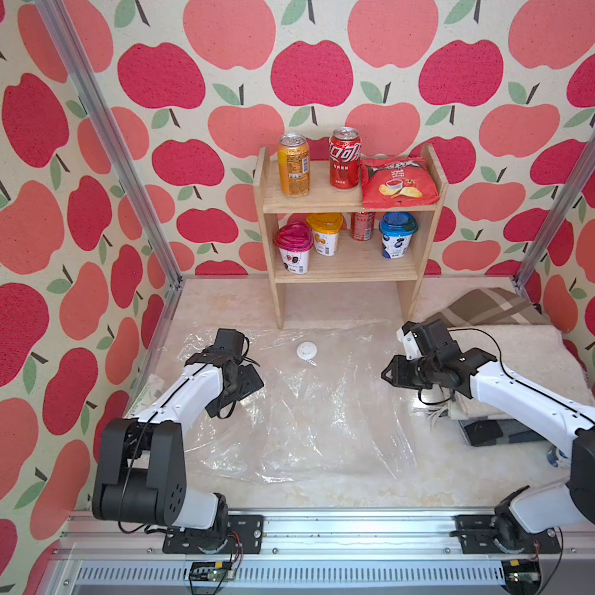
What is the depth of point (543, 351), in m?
0.908
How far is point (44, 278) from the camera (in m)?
0.697
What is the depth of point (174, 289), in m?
1.263
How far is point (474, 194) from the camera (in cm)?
103.8
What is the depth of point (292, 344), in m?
1.023
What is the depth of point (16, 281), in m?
0.631
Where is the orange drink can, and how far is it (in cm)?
(293, 149), 71.4 cm
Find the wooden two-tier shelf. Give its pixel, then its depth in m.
(356, 264), 0.982 m
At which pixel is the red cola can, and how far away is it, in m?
(344, 146), 0.731 m
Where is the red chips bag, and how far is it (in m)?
(386, 183), 0.762 m
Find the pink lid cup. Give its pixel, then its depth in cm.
(293, 241), 87.6 cm
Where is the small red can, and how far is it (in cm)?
(362, 225), 98.0 cm
